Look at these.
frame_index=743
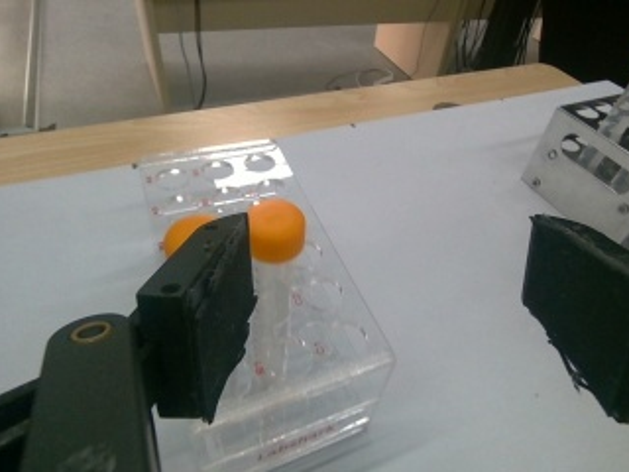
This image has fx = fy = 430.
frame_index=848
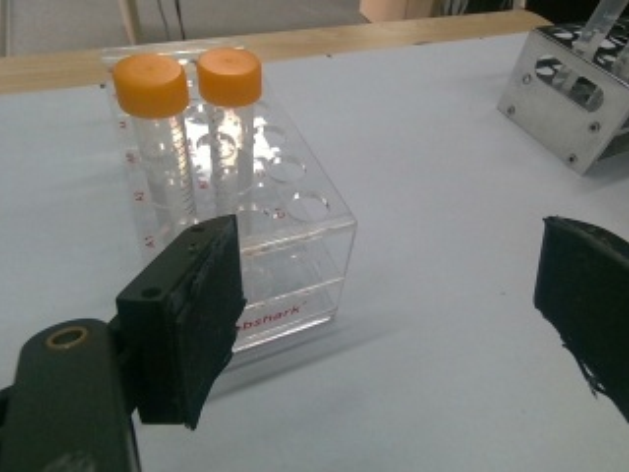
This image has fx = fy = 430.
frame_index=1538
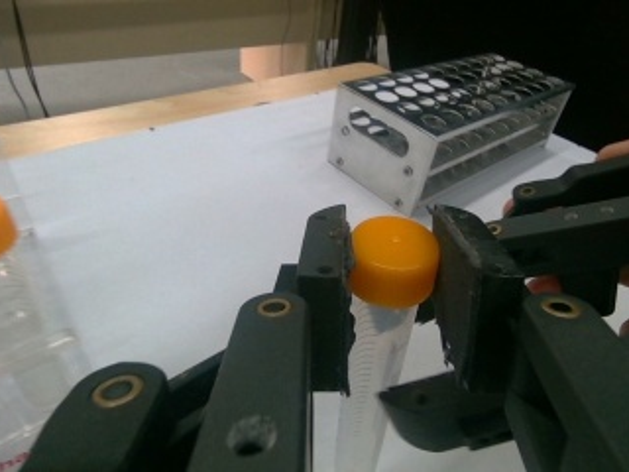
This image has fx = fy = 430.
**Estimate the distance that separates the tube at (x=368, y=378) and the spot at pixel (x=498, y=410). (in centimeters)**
Roughly 3.3 centimetres in a straight line.

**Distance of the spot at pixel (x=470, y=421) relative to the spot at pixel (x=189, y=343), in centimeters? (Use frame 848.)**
Approximately 16.4 centimetres.

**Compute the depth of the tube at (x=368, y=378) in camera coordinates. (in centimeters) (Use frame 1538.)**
Close to 10.8 centimetres.

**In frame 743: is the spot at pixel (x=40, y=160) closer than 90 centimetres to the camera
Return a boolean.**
true

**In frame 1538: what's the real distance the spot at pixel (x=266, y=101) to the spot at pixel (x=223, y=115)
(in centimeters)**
~9.9 centimetres

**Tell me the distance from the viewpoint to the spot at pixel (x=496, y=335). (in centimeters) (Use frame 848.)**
Looks like 22.1 centimetres.

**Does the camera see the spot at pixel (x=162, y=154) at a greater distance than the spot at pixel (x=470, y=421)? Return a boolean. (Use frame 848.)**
false

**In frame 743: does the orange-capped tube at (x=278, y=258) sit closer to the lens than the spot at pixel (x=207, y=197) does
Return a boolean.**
true

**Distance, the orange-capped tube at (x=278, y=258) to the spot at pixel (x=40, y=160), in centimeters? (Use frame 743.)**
Around 33.2 centimetres, point to point.

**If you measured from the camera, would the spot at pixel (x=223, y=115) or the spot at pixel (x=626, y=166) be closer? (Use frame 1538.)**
I'd say the spot at pixel (x=626, y=166).

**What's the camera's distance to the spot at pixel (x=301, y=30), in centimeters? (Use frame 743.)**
Depth: 237.2 centimetres.

